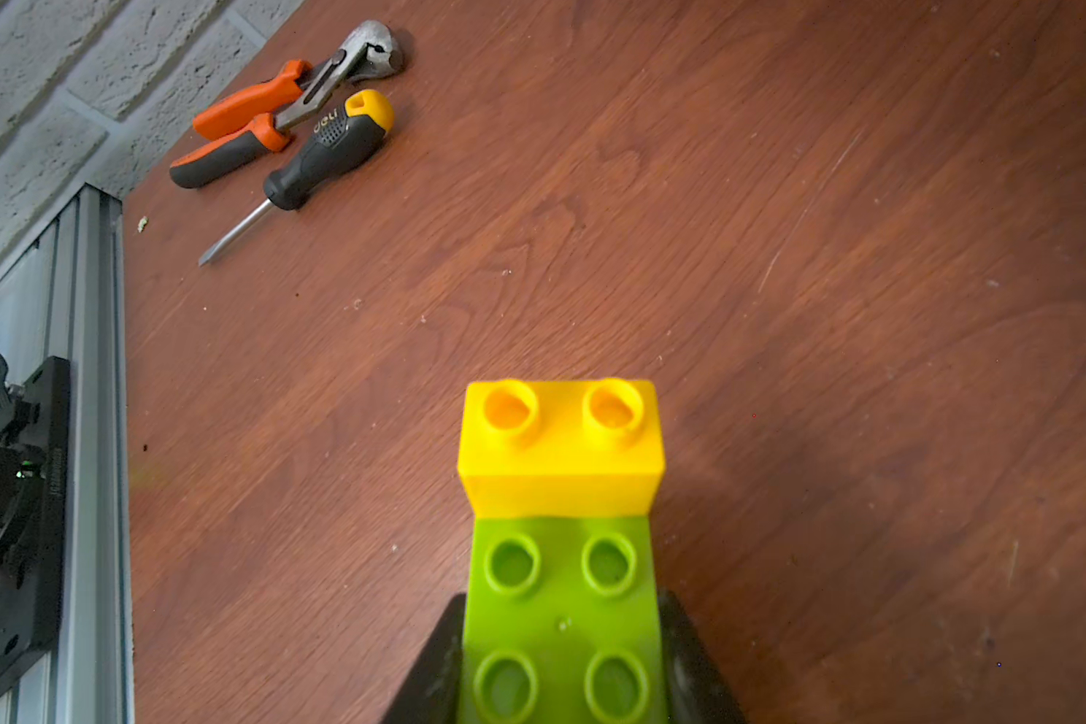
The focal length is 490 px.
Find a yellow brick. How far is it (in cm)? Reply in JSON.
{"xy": [560, 444], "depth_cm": 8.0}
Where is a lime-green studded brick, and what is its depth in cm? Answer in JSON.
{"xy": [560, 660], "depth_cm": 7.6}
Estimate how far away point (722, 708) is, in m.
0.067
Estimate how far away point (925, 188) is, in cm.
14.1
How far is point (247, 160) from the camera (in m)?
0.333
